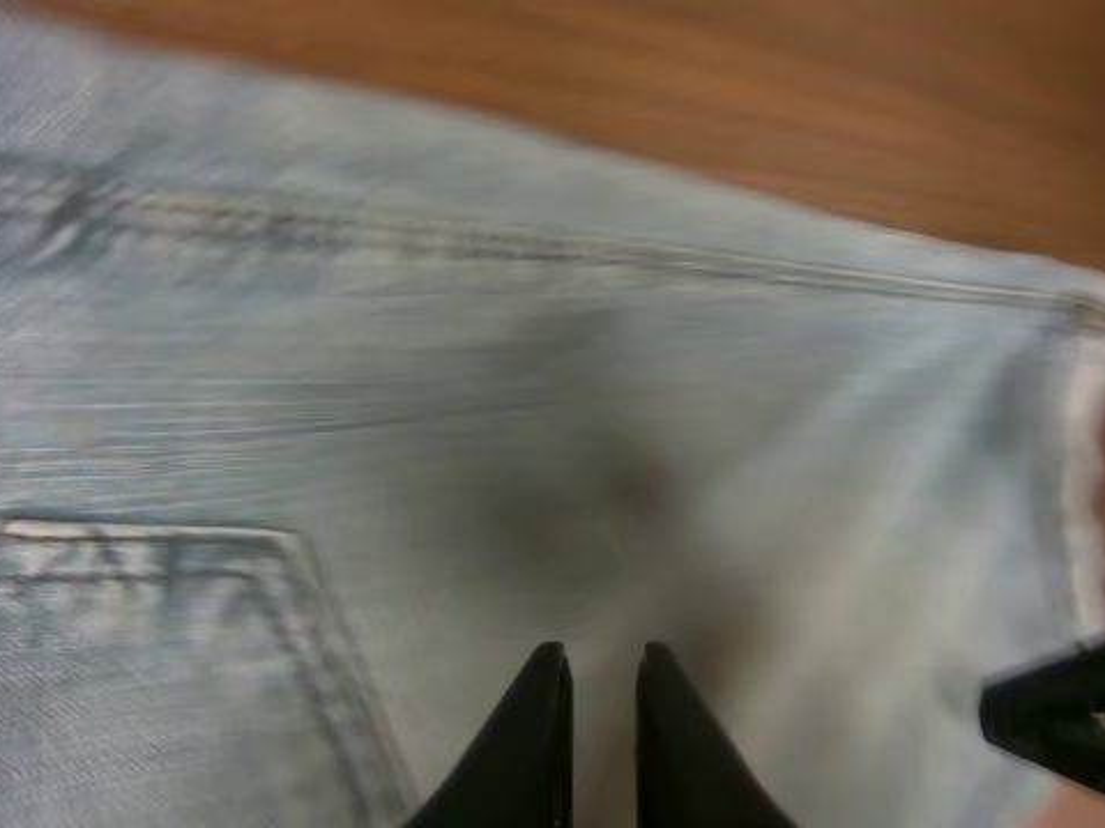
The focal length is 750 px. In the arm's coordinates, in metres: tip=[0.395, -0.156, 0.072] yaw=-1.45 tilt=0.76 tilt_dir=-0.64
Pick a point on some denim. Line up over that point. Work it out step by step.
Denim: pixel (383, 392)
Spot straight below the gripper: (397, 585)
Error right in the picture: about -0.005 m
Error up in the picture: about 0.043 m
Picture right, in the arm's axes = (cos(yaw), sin(yaw)) = (cos(-1.45), sin(-1.45)) = (0.121, -0.993)
Picture up, in the arm's axes = (-sin(yaw), cos(yaw)) = (0.993, 0.121)
Move = error right * picture right + error up * picture up = -0.005 * (0.121, -0.993) + 0.043 * (0.993, 0.121) = (0.042, 0.010) m
Goal = tip + move = (0.395, -0.156) + (0.042, 0.010) = (0.437, -0.146) m
Length of the move = sqrt(0.042^2 + 0.010^2) = 0.043 m
Already lined up (within 0.02 m)? 0.043 >= 0.02, so no
